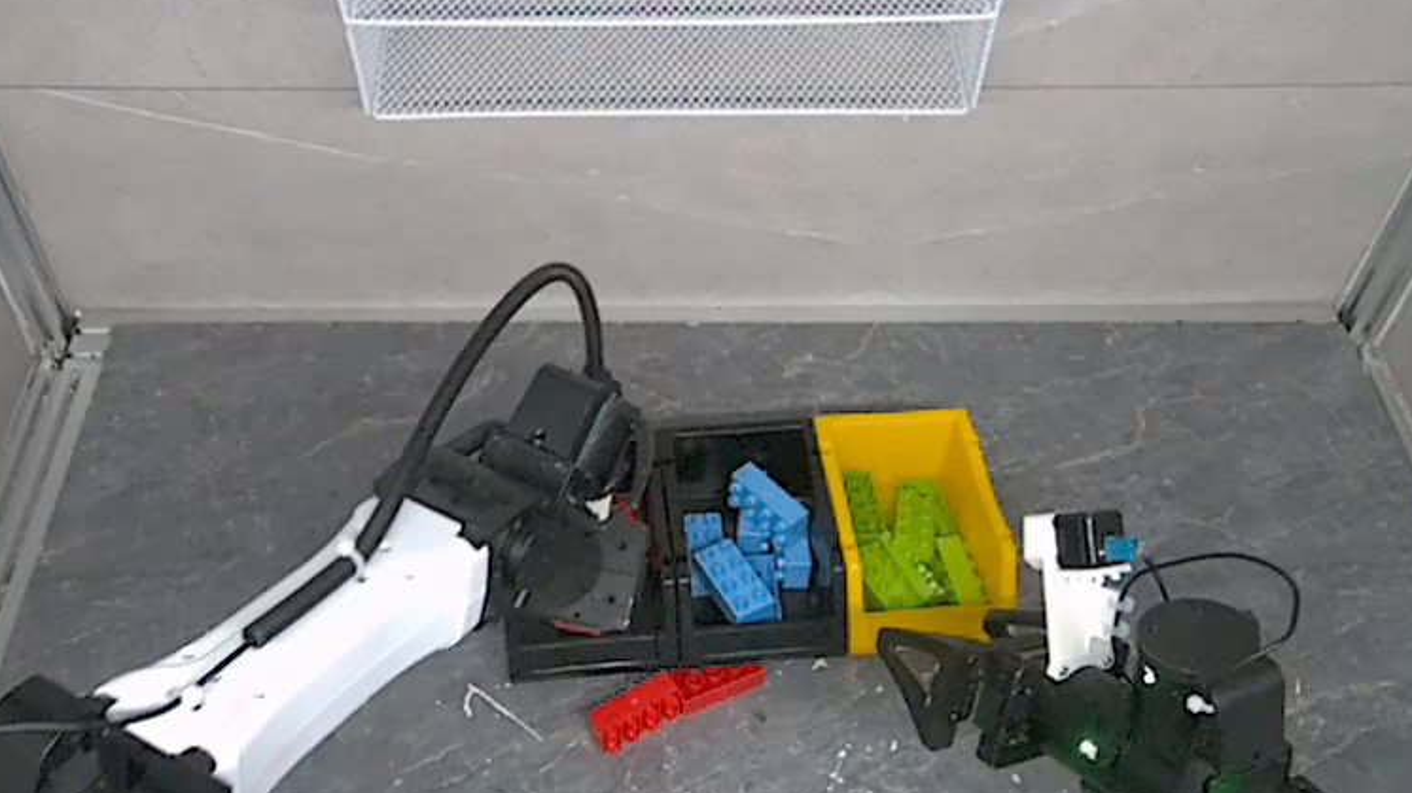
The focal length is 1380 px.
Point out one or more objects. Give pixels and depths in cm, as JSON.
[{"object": "green long lego brick", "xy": [917, 511], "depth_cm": 105.1}, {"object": "blue long lego brick", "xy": [752, 602], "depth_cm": 99.7}, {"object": "green lego brick", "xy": [900, 572], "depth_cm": 103.4}, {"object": "green lego brick", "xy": [958, 576], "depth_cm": 101.9}, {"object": "white wire mesh basket", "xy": [458, 6], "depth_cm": 90.3}]
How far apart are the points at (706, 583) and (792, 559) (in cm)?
7.1
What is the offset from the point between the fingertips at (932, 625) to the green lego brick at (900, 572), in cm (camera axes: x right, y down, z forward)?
1.3, -1.5, 17.8
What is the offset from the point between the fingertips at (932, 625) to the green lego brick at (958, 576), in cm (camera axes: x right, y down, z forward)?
5.4, -1.4, 16.4
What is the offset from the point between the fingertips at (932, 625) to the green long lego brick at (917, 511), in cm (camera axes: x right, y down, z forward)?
2.9, -6.0, 19.6
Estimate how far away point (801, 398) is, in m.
1.18
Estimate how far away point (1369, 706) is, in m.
0.99
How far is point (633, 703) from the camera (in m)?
0.96
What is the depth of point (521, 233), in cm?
118.9
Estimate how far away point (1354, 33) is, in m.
1.05
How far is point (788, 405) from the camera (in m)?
1.17
